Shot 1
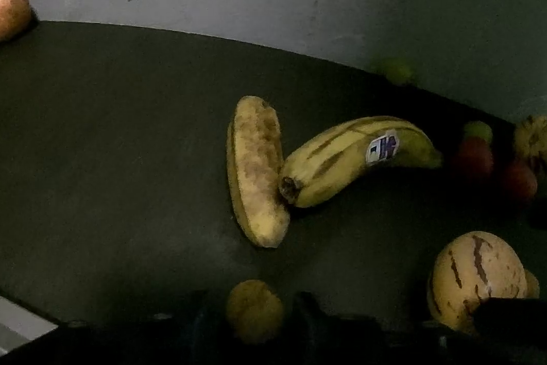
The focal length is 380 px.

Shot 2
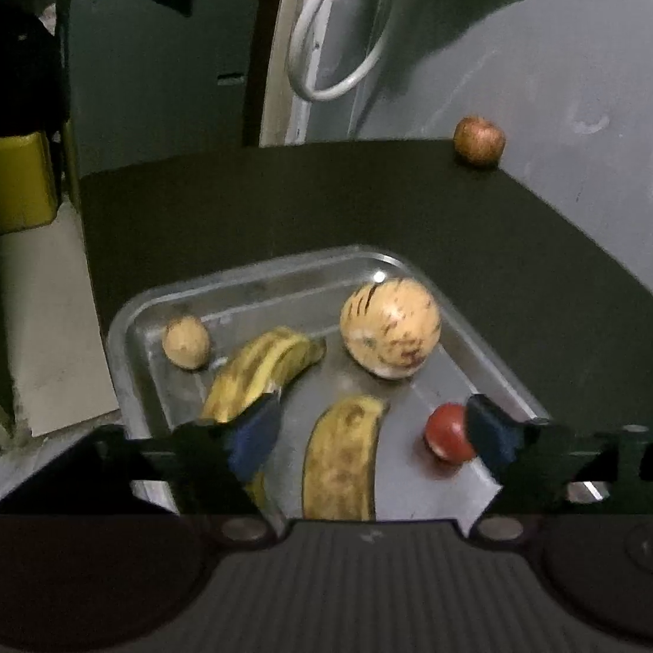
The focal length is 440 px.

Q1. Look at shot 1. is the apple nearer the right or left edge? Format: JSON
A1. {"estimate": "left"}

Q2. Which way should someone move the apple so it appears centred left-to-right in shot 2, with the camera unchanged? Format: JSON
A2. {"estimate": "left"}

